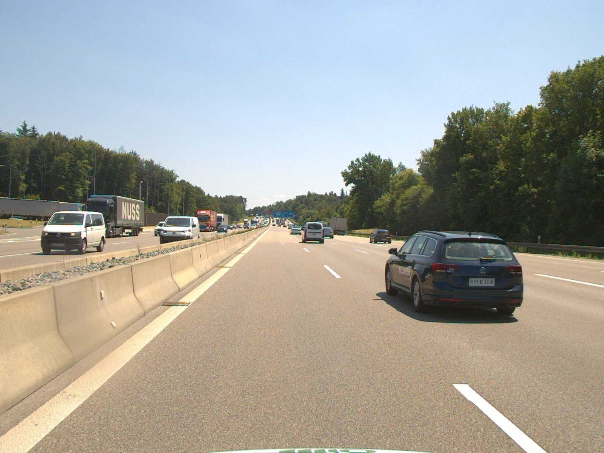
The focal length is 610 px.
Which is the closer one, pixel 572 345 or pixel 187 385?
pixel 187 385

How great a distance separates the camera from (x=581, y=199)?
46.5 meters

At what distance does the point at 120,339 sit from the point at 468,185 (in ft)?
247

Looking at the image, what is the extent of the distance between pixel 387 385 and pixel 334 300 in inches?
268

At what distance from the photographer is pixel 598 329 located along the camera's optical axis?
9.67 m

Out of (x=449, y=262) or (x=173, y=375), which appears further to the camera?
(x=449, y=262)

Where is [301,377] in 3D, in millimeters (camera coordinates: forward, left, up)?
(6255, 11, -1476)

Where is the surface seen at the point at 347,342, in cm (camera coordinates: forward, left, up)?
(812, -61, -148)

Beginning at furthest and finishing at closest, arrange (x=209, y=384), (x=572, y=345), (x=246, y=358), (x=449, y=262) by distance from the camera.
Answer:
(x=449, y=262) > (x=572, y=345) > (x=246, y=358) > (x=209, y=384)

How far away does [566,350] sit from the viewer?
786 cm

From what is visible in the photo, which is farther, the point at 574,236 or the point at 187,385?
the point at 574,236

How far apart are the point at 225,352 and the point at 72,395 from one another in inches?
87.6

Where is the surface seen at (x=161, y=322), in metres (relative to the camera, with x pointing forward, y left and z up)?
(9.47, 2.20, -1.43)

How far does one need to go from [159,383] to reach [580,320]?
303 inches

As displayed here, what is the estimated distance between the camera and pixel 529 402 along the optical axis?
18.0 feet

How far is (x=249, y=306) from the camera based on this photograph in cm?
1160

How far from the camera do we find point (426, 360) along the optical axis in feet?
23.4

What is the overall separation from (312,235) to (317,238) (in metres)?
0.52

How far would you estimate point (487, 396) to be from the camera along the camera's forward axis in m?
5.61

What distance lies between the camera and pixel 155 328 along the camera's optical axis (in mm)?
8943

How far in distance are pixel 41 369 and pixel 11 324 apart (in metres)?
0.59

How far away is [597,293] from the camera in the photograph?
15.2 meters

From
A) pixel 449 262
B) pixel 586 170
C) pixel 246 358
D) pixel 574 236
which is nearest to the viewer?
pixel 246 358
